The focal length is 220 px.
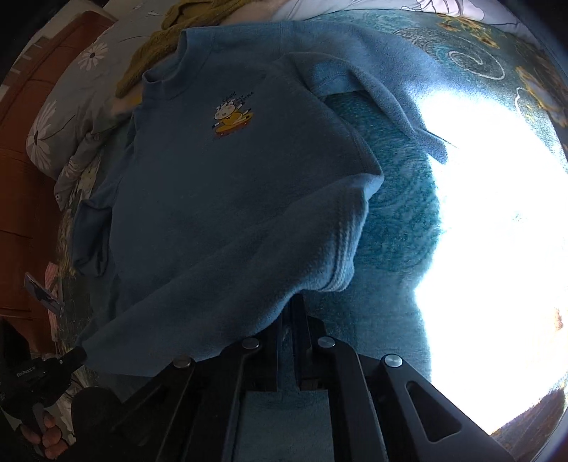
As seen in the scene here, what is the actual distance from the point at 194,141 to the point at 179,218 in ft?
0.258

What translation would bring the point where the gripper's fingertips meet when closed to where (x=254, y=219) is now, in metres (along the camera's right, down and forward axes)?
(-0.019, -0.051, 0.012)

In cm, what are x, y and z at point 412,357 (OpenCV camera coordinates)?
(8.5, 7.6, 11.0)

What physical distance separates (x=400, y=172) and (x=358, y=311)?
9.0 centimetres

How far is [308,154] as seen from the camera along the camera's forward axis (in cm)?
12.8

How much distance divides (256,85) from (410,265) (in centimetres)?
18.9

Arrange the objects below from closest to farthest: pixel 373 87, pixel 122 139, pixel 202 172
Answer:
pixel 373 87 < pixel 202 172 < pixel 122 139

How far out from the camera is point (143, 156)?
9.24 inches

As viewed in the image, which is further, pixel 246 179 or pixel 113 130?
pixel 113 130

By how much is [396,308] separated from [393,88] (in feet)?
0.519

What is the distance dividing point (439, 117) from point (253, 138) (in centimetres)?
14.5

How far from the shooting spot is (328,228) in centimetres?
9.3

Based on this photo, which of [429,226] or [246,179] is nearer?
[429,226]

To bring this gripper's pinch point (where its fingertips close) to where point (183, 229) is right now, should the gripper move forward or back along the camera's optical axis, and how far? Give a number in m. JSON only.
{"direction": "forward", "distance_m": 0.043}

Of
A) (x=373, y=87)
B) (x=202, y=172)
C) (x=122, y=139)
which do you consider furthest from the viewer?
(x=122, y=139)

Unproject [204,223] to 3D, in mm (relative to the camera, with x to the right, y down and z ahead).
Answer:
(-60, -14, 162)

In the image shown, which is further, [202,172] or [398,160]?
[202,172]

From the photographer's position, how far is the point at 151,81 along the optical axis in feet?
0.677

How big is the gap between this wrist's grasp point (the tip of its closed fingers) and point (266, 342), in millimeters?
44

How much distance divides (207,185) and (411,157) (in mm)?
154

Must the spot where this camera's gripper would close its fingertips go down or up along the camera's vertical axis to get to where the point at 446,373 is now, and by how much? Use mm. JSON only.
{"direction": "down", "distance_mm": 59}

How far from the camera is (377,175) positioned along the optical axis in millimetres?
107

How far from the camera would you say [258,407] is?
0.128m

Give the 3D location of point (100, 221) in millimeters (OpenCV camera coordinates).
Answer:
(-282, -31, 252)

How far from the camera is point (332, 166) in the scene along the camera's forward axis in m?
0.119

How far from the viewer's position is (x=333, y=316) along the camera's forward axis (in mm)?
127

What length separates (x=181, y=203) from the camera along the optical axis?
0.178 metres
